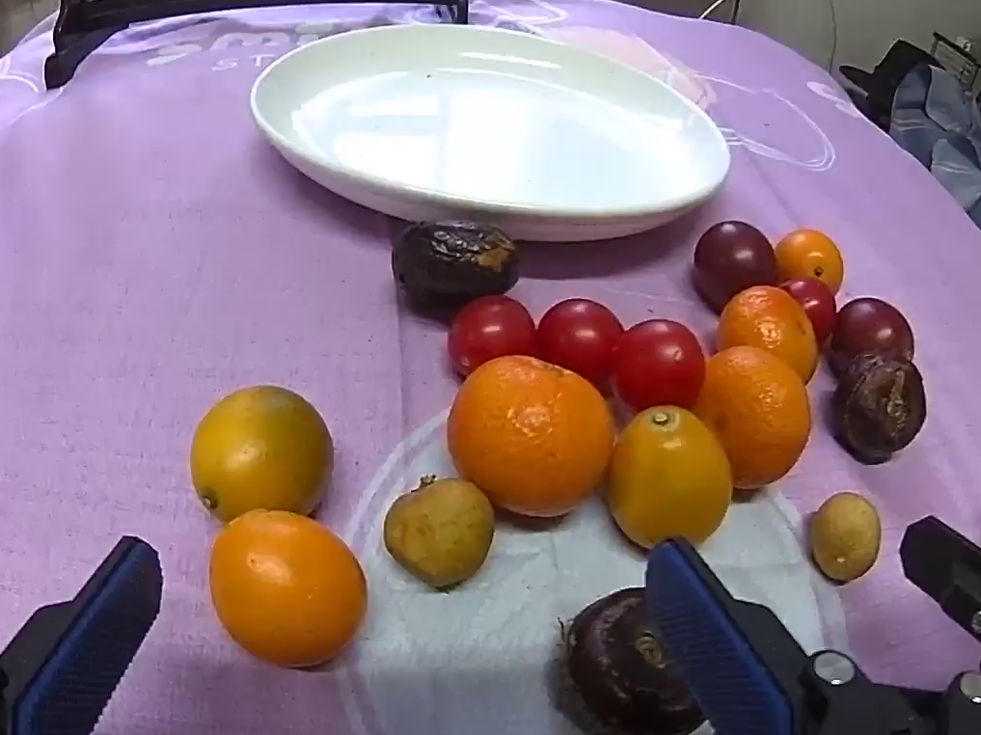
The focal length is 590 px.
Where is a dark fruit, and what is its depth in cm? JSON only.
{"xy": [880, 398], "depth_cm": 16.7}
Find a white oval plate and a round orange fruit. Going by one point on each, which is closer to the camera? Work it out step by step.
White oval plate: pixel (536, 137), depth ≈ 31.0 cm
Round orange fruit: pixel (531, 433), depth ≈ 14.4 cm
Comparison: 14.4 < 31.0
Closer: round orange fruit
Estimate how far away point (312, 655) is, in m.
0.12
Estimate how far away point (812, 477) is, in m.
0.17
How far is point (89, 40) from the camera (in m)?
0.42
